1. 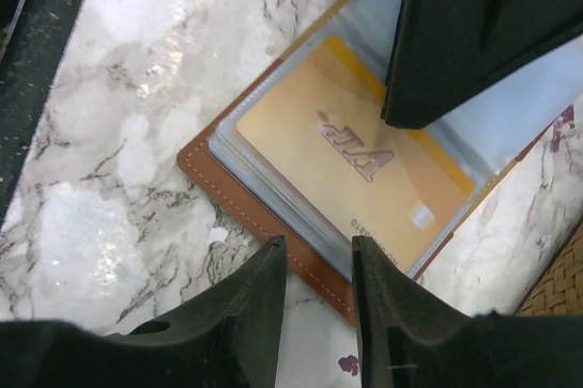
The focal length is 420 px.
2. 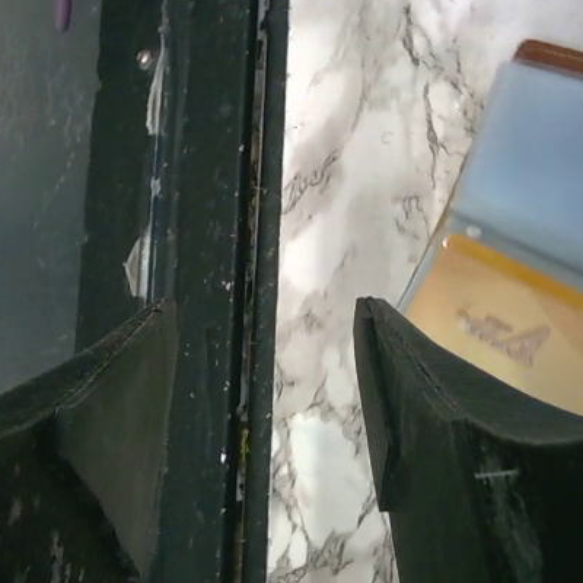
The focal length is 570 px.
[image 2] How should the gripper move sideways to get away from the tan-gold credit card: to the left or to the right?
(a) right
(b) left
b
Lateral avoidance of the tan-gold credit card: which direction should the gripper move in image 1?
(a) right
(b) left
b
